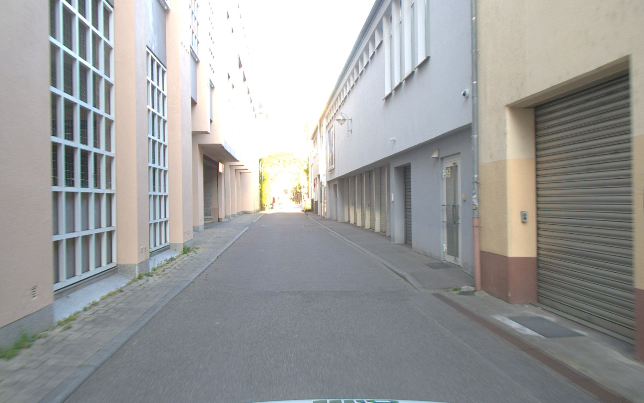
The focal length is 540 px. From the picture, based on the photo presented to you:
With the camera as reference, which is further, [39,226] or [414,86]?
[414,86]

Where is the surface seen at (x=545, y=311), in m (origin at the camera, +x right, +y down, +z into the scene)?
(3.00, 1.48, 7.45)

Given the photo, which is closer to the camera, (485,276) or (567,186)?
(567,186)

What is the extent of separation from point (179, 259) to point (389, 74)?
8.94 m

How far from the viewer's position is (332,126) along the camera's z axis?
34.2 m

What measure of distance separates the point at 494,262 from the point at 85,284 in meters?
6.27

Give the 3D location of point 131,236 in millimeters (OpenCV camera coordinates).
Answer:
(-3446, 638, 9552)

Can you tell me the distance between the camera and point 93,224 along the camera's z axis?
8243 millimetres

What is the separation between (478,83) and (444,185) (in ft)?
11.7

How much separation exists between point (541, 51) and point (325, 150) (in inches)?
1337

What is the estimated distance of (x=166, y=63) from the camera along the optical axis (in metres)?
13.7

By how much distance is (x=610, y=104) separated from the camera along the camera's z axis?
6.44 m

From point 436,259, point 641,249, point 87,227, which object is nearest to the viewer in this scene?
point 641,249

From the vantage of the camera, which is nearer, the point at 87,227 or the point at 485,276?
the point at 87,227

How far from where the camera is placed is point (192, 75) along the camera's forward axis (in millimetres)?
17803

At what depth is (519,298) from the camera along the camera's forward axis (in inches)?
320

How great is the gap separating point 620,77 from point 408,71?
29.5ft

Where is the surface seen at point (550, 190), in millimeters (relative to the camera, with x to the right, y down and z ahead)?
(3198, -107, 7758)

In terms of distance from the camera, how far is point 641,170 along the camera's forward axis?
17.2 feet

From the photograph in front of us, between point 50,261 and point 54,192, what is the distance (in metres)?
0.73

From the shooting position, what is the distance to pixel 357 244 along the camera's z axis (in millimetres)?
17628

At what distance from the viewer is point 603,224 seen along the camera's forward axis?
6.62 metres

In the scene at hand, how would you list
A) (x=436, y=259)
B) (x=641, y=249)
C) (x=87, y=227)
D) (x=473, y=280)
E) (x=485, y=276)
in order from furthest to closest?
1. (x=436, y=259)
2. (x=473, y=280)
3. (x=485, y=276)
4. (x=87, y=227)
5. (x=641, y=249)
